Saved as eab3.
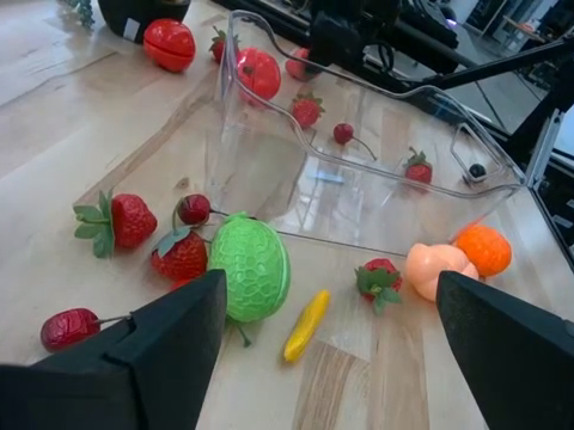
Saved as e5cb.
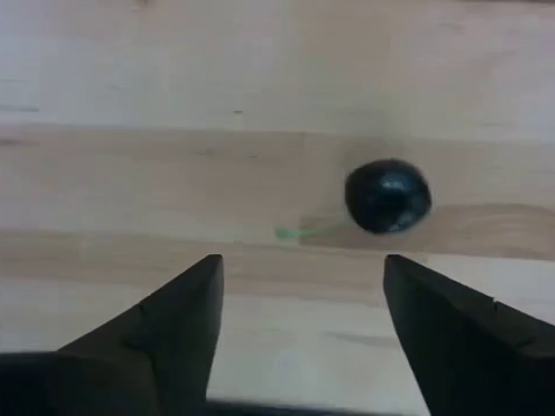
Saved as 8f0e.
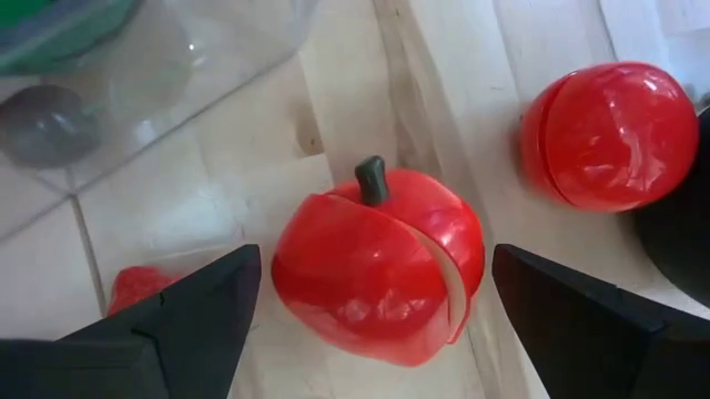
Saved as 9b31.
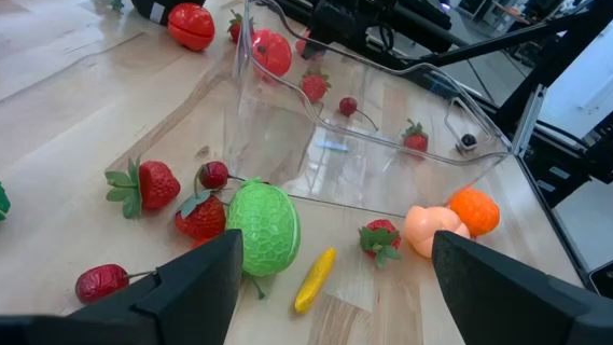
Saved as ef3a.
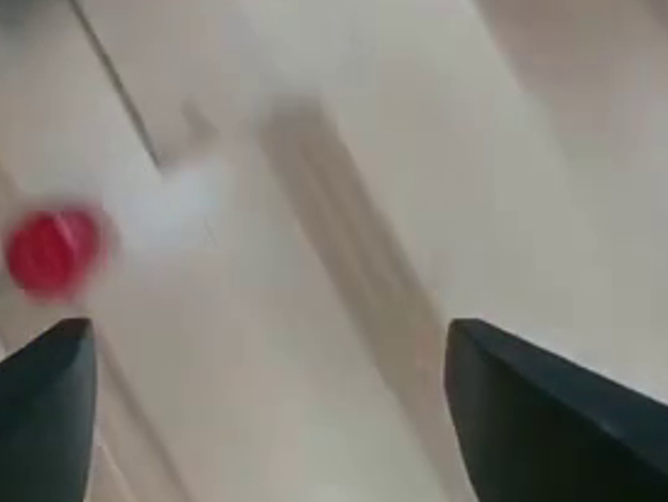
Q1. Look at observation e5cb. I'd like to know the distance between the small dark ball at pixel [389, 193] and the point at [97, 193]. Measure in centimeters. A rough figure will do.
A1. approx. 10 centimeters

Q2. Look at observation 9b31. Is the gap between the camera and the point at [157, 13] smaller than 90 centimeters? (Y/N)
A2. Y

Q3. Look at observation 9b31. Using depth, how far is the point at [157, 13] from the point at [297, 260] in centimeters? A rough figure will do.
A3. approx. 31 centimeters

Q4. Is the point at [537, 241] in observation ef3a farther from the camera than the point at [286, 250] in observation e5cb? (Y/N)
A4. Y

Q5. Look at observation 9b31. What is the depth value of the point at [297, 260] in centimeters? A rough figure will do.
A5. approx. 23 centimeters

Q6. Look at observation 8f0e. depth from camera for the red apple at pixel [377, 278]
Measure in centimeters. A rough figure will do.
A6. approx. 9 centimeters

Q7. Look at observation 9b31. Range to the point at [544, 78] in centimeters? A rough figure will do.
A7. approx. 65 centimeters

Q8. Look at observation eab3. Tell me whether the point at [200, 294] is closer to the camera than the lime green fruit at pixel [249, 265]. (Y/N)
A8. Y

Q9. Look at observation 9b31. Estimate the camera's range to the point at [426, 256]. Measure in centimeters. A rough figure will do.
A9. approx. 28 centimeters

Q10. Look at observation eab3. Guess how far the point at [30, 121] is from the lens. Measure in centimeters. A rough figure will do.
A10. approx. 25 centimeters

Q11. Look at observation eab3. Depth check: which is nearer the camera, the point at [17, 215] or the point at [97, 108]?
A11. the point at [17, 215]

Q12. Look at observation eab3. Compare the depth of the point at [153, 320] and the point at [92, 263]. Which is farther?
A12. the point at [92, 263]

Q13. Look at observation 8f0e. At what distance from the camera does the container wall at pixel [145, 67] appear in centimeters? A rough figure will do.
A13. approx. 13 centimeters

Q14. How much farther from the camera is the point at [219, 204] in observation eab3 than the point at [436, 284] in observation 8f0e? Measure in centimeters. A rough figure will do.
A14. 17 centimeters

